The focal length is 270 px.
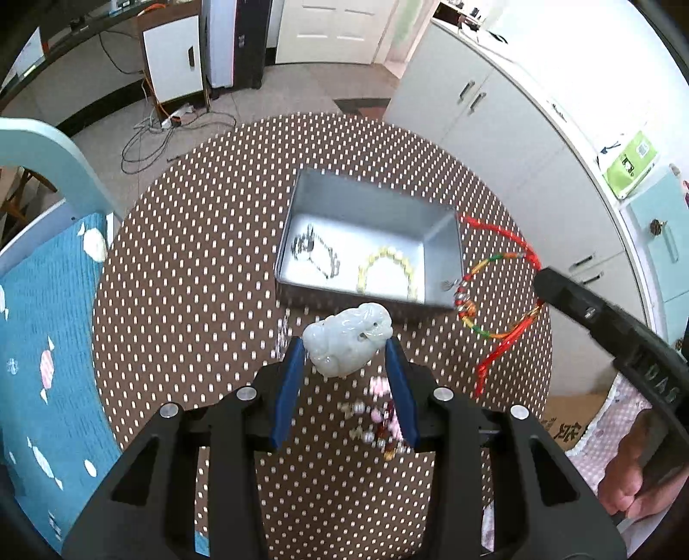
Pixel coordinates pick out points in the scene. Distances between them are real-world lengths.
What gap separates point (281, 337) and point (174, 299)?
11.6 cm

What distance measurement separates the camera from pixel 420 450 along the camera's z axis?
0.217 feet

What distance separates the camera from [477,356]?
0.280m

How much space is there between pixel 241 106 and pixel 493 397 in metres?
1.747

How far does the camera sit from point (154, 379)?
198 mm

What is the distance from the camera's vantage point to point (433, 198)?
1.116 ft

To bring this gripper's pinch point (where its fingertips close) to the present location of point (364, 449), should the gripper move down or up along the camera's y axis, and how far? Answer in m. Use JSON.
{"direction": "down", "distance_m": 0.128}

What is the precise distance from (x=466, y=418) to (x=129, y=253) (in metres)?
0.328

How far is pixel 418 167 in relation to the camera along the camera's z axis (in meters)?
0.355

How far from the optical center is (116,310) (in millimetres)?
206

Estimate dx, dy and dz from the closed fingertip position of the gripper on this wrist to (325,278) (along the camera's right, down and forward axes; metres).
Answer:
(-0.017, -0.039, 0.138)

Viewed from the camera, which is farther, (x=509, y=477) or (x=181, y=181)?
(x=181, y=181)

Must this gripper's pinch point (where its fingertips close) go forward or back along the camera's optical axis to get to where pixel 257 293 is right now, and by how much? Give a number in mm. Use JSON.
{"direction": "forward", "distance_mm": 119}

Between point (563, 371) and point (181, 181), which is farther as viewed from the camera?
point (563, 371)

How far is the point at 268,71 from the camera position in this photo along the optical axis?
4.733 ft

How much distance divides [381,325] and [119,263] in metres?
0.287

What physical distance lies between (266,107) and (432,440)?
172.3cm

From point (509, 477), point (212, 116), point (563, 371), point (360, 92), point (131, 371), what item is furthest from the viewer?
point (360, 92)

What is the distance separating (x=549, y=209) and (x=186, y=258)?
40.73 inches

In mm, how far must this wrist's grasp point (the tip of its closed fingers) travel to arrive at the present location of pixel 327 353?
8

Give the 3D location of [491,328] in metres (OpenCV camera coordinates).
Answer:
(0.186, 0.059, 0.297)

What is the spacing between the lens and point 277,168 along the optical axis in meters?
0.300

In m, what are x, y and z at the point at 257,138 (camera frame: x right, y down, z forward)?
(-0.115, -0.193, 0.310)

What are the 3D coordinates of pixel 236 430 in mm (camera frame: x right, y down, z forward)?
(-29, 41, 61)

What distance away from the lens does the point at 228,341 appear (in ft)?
0.752

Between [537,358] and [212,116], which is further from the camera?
[212,116]

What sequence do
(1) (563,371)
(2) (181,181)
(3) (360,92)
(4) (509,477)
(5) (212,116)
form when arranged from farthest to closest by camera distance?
(3) (360,92) > (5) (212,116) > (1) (563,371) > (2) (181,181) > (4) (509,477)
